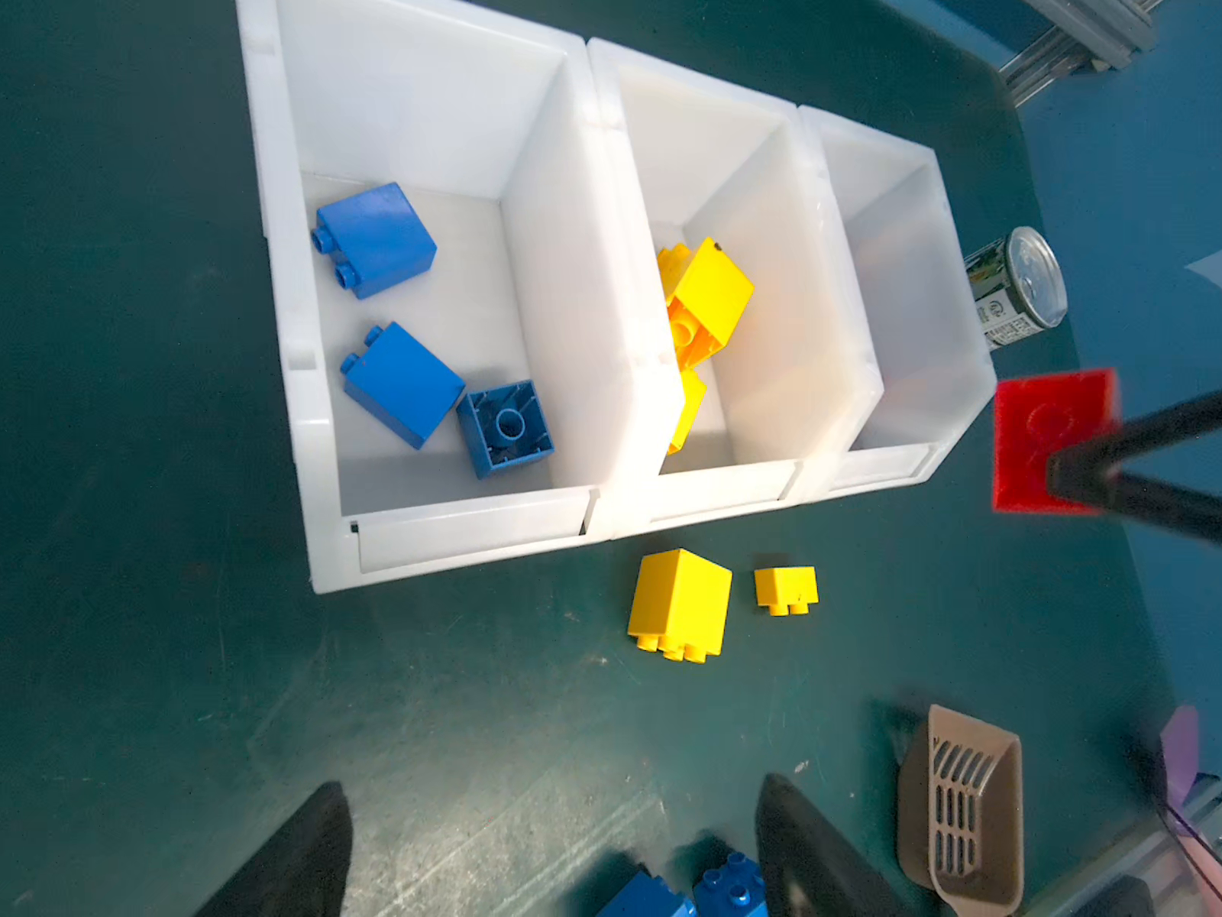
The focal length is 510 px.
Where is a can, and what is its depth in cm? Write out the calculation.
Location: (1017, 290)
Opposite edges: (1003, 236), (1032, 334)
Size in the image = √((1032 − 1003)² + (334 − 236)²) = 102 px
Real size ≈ 7.0 cm
Depth = focal length × real size ÷ size in the image = 510 × 7.0 ÷ 102 = 35.0 cm
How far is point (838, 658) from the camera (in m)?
0.307
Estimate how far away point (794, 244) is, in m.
0.250
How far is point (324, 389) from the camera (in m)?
0.137
